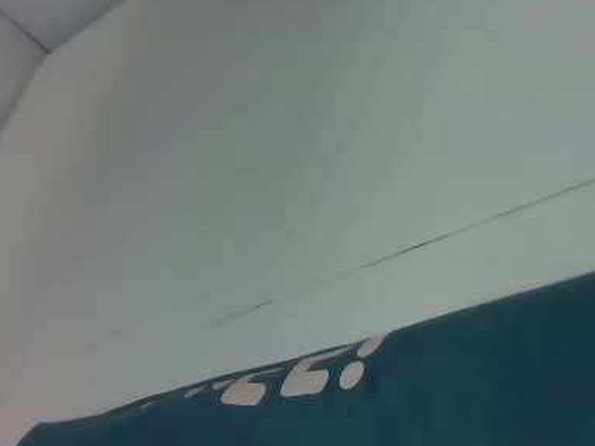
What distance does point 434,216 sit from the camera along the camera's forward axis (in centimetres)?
48.1

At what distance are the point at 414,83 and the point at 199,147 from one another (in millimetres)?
229

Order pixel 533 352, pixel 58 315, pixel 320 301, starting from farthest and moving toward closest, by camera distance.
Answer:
pixel 58 315 → pixel 320 301 → pixel 533 352

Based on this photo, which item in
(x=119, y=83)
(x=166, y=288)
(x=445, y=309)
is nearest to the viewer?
(x=445, y=309)

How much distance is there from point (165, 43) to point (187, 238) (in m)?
0.371

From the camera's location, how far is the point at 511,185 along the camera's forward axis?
0.453m

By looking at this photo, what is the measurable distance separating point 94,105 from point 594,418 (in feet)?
2.574

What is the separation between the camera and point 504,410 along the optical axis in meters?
0.361

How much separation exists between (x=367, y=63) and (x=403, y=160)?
0.420ft

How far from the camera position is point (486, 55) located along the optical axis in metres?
0.540

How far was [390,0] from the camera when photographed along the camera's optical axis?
2.203ft

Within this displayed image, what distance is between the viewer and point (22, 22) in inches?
50.07

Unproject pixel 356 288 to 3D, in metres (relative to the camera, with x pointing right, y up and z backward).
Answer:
(0.030, -0.034, -0.491)

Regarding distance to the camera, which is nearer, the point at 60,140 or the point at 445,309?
the point at 445,309

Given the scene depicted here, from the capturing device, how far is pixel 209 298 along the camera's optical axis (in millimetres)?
593

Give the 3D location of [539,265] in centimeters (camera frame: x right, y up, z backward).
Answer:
(10.5, -1.8, -40.6)

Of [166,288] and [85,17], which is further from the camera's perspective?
[85,17]

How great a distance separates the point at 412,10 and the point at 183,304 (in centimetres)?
24.8

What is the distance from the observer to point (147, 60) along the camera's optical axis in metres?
0.983

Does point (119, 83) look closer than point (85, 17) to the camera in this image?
Yes

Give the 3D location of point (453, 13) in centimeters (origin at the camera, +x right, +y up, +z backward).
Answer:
(9.8, 13.2, -59.6)

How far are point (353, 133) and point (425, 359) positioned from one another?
0.218m

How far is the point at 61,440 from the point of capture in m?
0.576
